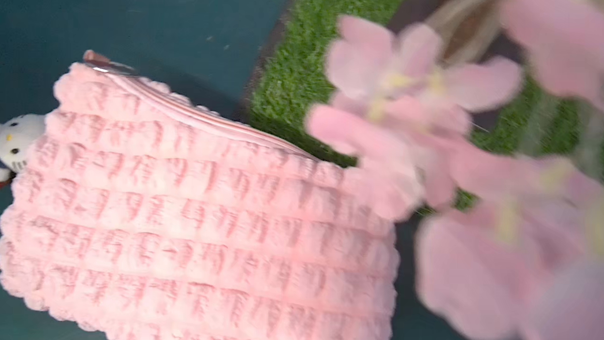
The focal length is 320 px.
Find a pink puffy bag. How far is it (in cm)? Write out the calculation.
Position in the image: (184, 236)
Opposite edges: (27, 165), (390, 322)
Apparent size = √((390 − 27)² + (322 − 165)²) = 395 px
Real size ≈ 28.0 cm
Depth = focal length × real size / apparent size = 320 × 28.0 / 395 = 22.7 cm
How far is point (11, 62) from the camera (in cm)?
34.4
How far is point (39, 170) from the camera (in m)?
0.23
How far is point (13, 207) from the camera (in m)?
0.23
